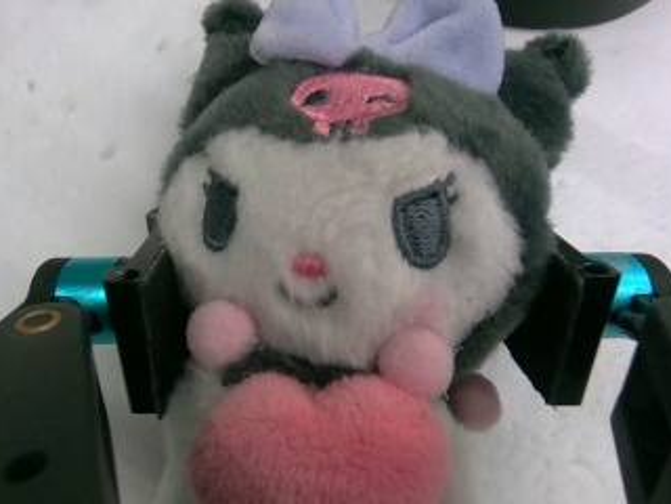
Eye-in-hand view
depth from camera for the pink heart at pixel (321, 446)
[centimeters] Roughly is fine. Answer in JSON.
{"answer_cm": 6}
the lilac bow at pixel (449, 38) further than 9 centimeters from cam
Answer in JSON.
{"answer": false}
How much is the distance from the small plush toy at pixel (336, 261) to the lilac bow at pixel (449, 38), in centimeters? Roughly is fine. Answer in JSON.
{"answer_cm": 4}
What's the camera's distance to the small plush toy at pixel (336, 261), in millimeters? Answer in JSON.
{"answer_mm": 66}
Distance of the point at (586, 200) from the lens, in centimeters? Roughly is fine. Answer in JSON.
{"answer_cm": 13}
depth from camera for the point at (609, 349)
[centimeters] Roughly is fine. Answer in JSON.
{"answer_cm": 12}
